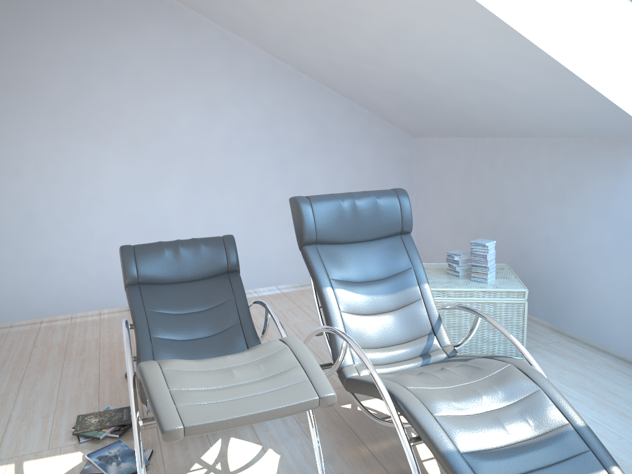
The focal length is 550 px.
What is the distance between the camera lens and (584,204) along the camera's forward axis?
155 inches

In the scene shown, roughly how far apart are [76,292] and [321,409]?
2.90 m

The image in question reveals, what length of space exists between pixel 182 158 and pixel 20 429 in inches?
109

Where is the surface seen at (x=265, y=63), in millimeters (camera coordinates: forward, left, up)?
(5289, 486, 1679)

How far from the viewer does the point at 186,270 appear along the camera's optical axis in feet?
11.5

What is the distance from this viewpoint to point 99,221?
16.4 ft

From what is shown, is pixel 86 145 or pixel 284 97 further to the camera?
pixel 284 97

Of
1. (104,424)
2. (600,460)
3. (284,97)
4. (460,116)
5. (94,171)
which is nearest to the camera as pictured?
(600,460)

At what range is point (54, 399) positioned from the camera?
11.5 ft

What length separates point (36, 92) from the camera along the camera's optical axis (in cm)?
464

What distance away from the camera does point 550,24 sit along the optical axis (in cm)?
291

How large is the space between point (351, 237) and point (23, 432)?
2181 mm

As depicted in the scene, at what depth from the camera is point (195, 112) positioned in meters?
5.13

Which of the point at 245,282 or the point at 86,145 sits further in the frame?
the point at 245,282

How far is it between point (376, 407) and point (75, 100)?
362 cm

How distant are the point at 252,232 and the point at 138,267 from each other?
7.20 feet

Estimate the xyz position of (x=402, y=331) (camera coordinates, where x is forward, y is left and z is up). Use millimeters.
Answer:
(3060, -485, -530)

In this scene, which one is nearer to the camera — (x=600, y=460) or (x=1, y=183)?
(x=600, y=460)

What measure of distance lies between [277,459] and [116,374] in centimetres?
161

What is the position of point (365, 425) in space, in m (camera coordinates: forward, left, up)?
(3.06, -0.28, -1.05)

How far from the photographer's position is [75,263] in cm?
498

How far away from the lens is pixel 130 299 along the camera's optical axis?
10.7 ft

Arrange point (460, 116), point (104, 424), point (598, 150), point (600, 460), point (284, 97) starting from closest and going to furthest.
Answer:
1. point (600, 460)
2. point (104, 424)
3. point (598, 150)
4. point (460, 116)
5. point (284, 97)
